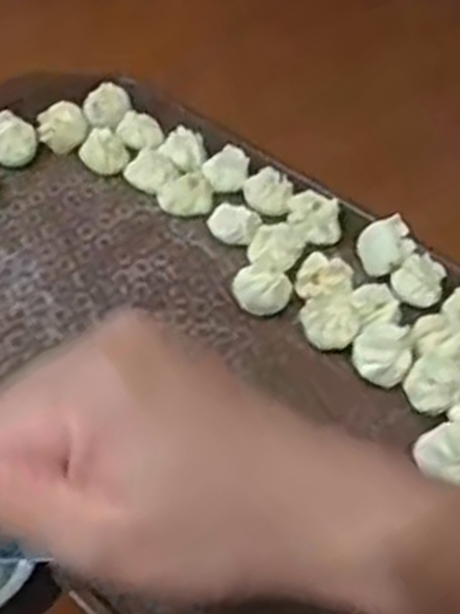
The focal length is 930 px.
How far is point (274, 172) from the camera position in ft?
1.900

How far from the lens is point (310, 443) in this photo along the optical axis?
0.261 m

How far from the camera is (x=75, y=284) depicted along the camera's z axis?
0.512 m

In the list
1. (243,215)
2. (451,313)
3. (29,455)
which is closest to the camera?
(29,455)

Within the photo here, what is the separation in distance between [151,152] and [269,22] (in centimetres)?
51.9

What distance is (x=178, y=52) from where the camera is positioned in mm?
1092

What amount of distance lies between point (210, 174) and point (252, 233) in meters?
0.065

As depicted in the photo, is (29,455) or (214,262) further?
(214,262)

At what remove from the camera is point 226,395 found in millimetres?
254

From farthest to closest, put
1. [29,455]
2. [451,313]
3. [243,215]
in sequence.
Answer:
[243,215] → [451,313] → [29,455]

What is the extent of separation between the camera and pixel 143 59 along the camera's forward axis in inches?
43.73

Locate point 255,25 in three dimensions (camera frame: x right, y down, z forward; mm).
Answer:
(27, -315, 1058)

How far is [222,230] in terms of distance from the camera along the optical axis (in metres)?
0.553

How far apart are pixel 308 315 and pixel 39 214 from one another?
0.584 feet

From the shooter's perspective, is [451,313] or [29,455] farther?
[451,313]

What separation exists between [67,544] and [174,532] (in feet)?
0.092

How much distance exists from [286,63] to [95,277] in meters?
0.621

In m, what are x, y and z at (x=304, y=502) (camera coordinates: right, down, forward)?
(0.019, 0.051, 0.245)

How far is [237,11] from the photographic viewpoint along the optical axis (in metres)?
1.060

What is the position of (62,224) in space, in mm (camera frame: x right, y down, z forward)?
(-101, -50, 551)

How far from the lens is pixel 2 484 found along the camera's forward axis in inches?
9.32

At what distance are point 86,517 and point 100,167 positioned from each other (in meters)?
0.385
